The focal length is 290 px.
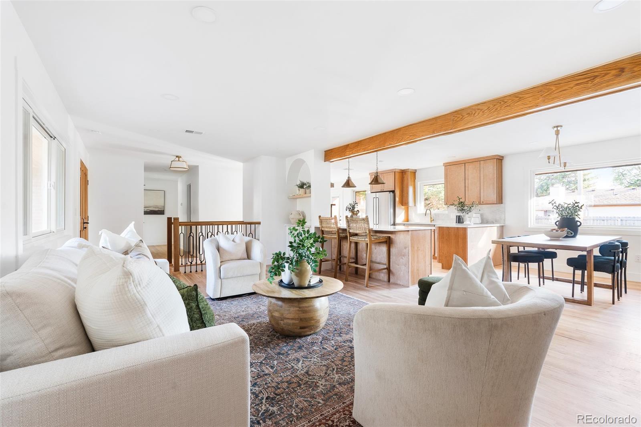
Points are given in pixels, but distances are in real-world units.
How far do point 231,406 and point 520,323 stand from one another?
105cm

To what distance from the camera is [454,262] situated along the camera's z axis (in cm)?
122

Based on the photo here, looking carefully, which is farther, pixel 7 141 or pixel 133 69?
pixel 133 69

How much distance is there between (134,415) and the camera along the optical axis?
2.75 ft

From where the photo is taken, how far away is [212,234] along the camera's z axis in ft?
18.5

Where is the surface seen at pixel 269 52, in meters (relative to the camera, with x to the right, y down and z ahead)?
(-0.40, -1.23, 2.26)

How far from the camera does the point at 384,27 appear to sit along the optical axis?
1935 millimetres

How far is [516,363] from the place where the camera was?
1087mm

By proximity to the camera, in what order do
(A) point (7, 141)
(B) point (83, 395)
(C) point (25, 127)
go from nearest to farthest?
(B) point (83, 395)
(A) point (7, 141)
(C) point (25, 127)

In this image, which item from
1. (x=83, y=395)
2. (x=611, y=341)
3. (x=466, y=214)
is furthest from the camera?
(x=466, y=214)

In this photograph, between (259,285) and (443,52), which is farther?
(259,285)

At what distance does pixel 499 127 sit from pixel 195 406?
15.3 ft

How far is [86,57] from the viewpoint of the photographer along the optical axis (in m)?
2.35

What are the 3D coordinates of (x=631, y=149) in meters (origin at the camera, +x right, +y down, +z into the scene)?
(5.00, -1.03, 4.73)

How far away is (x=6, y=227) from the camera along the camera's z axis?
1.63 m

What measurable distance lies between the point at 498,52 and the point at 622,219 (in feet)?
15.7

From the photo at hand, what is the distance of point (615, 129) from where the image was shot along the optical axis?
4.26m

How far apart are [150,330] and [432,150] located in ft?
18.2

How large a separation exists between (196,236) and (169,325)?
6591 millimetres

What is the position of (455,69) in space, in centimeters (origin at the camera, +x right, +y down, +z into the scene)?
(113, -120, 245)

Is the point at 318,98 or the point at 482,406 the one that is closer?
the point at 482,406

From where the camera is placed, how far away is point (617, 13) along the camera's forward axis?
1780 millimetres

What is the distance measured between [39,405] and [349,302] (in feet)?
10.1
